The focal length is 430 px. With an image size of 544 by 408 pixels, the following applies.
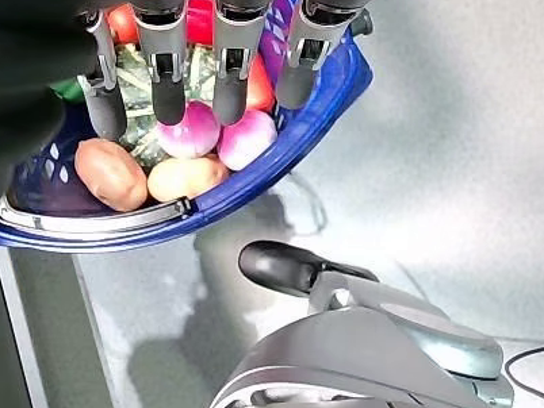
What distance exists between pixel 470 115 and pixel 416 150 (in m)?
0.089

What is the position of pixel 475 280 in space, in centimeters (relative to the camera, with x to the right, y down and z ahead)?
(28.0, 10.9, 66.4)

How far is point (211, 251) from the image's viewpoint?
2.204ft

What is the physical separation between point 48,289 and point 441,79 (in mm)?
696

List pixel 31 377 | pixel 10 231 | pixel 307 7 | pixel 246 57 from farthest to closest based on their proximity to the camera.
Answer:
1. pixel 31 377
2. pixel 10 231
3. pixel 246 57
4. pixel 307 7

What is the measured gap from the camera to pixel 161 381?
647 mm

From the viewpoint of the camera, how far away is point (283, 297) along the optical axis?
0.664 m

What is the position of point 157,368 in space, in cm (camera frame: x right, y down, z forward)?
(-18.0, 26.1, 64.9)

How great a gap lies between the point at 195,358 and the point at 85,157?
38.7cm

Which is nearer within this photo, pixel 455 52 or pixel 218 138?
pixel 218 138

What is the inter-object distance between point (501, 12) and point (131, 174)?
605 mm

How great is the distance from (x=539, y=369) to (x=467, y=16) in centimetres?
51.8

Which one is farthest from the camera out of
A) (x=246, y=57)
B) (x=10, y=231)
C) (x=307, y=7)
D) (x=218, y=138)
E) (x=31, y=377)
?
(x=31, y=377)

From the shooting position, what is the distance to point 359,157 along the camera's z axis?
2.236 feet

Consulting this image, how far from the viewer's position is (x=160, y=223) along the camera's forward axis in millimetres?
329

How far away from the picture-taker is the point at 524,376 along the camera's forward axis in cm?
67.1

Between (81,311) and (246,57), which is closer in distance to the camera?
(246,57)

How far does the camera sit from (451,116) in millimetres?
689

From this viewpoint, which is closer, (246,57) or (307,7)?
(307,7)

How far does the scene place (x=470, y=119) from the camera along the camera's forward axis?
0.688 metres

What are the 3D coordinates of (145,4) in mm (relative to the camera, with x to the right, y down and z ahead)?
(-37, -58, 121)

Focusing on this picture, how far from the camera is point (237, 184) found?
0.330m

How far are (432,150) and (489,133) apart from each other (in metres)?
0.079
